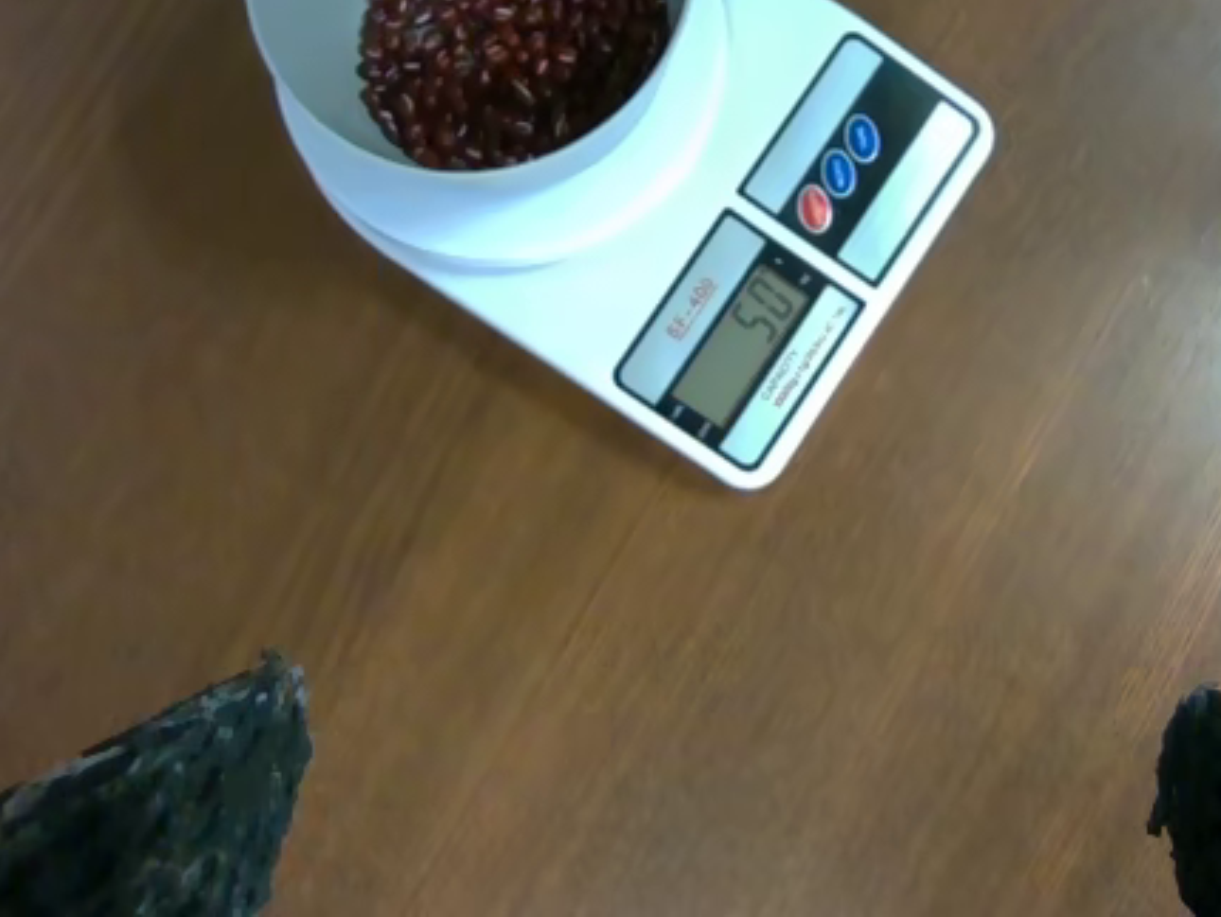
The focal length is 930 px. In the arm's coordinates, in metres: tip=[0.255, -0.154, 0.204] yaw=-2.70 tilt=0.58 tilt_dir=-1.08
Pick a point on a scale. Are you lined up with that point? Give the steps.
Scale: at (699, 279)
Spot straight below the gripper: (763, 591)
Gap right in the image ≈ -0.021 m
Gap up in the image ≈ 0.101 m
Image right, in the arm's axes = (cos(yaw), sin(yaw)) = (cos(-2.70), sin(-2.70)) = (-0.904, -0.427)
Image up, in the arm's axes = (-sin(yaw), cos(yaw)) = (0.427, -0.904)
Move = gap right · image right + gap up · image up = -0.021 · (-0.904, -0.427) + 0.101 · (0.427, -0.904) = (0.062, -0.082) m
New position = tip + move = (0.255, -0.154) + (0.062, -0.082) = (0.317, -0.236) m
Distance to move = √(0.062² + (-0.082)²) = 0.103 m
Lined up (within 0.02 m)? 0.103 ≥ 0.02, so no
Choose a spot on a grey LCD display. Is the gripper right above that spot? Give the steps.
Grey LCD display: at (762, 316)
Spot straight below the gripper: (763, 591)
Gap right in the image ≈ -0.001 m
Gap up in the image ≈ 0.090 m
Image right, in the arm's axes = (cos(yaw), sin(yaw)) = (cos(-2.70), sin(-2.70)) = (-0.904, -0.427)
Image up, in the arm's axes = (-sin(yaw), cos(yaw)) = (0.427, -0.904)
Move = gap right · image right + gap up · image up = -0.001 · (-0.904, -0.427) + 0.090 · (0.427, -0.904) = (0.039, -0.081) m
New position = tip + move = (0.255, -0.154) + (0.039, -0.081) = (0.294, -0.235) m
Distance to move = √(0.039² + (-0.081)²) = 0.090 m
Lined up (within 0.02 m)? 0.090 ≥ 0.02, so no
